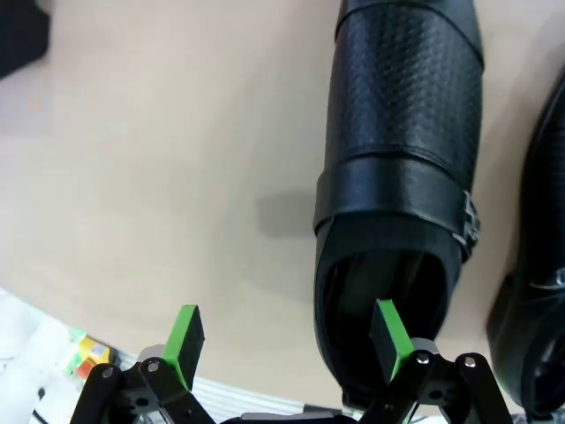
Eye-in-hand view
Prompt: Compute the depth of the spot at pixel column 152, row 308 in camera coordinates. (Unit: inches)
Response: Approximately 12 in.

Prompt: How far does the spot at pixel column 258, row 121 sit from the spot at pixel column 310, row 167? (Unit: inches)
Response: Approximately 2 in.

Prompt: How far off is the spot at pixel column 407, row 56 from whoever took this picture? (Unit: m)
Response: Approximately 0.12 m.

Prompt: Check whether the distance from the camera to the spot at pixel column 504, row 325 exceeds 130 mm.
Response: Yes.

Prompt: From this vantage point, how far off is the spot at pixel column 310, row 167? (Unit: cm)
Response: Approximately 21 cm.

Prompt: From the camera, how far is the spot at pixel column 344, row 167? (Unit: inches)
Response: Approximately 5 in.

